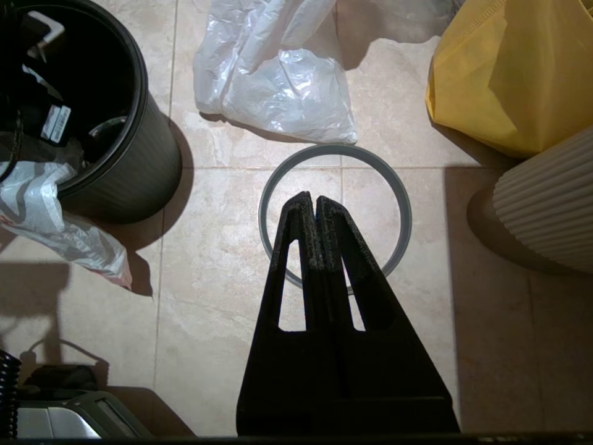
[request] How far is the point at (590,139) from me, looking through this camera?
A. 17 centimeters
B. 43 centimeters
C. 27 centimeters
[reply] B. 43 centimeters
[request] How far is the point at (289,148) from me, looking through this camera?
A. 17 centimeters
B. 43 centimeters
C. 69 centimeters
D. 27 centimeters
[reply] C. 69 centimeters
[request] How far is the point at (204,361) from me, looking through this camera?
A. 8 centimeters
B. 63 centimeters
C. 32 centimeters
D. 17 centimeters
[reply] B. 63 centimeters
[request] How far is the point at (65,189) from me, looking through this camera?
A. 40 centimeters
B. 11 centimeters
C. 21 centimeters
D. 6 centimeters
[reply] A. 40 centimeters
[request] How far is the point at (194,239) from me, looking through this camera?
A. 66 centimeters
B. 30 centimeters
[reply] A. 66 centimeters
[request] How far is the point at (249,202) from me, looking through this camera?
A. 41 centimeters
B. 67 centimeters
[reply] B. 67 centimeters
